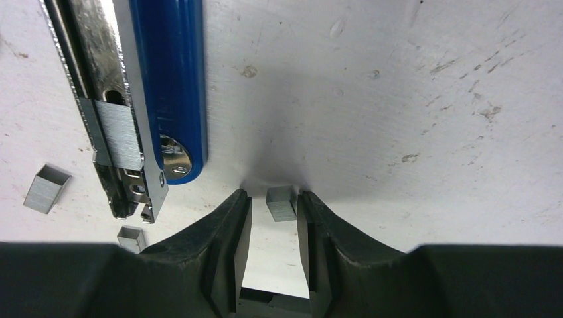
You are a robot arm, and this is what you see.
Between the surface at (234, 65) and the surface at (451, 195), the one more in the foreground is the surface at (234, 65).
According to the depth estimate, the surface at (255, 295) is 26.4 centimeters from the camera.
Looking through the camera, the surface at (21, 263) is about 3.2 centimeters away.
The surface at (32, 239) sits 20.6 centimeters from the camera.
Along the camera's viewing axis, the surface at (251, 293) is 26.2 centimeters out.
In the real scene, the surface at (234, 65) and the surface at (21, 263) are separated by 8.2 centimeters, point to point.
